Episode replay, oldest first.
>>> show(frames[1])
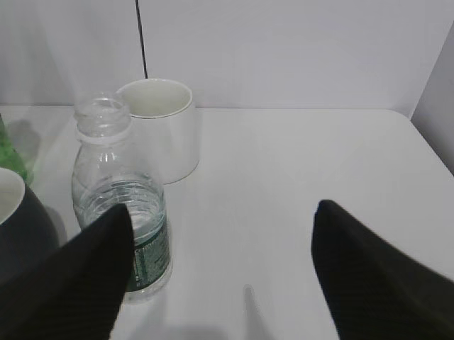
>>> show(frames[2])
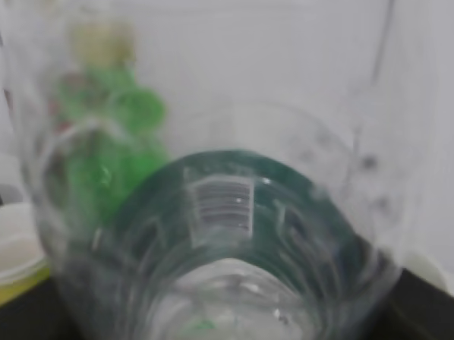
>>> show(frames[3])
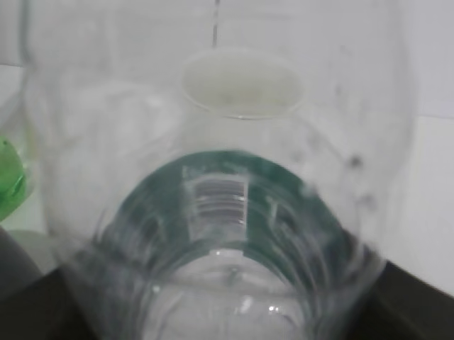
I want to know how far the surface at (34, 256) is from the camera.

The camera is separated from the surface at (34, 256) by 0.209 meters.

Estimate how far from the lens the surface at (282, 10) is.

Seen from the camera, the surface at (282, 10) lies at a depth of 0.299 meters.

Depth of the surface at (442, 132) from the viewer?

Seen from the camera, the surface at (442, 132) lies at a depth of 0.328 meters.

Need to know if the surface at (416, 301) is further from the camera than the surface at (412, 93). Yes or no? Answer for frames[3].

No

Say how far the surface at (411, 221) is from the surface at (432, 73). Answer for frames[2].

Measured point to point, the surface at (411, 221) and the surface at (432, 73) are 0.144 meters apart.

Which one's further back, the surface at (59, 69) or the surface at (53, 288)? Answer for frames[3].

Between the surface at (59, 69) and the surface at (53, 288), the one lying at greater depth is the surface at (59, 69).

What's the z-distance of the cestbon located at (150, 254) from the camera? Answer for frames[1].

The range from the camera to the cestbon located at (150, 254) is 0.237 meters.

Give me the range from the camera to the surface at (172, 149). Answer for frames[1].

The surface at (172, 149) is at a depth of 0.353 meters.

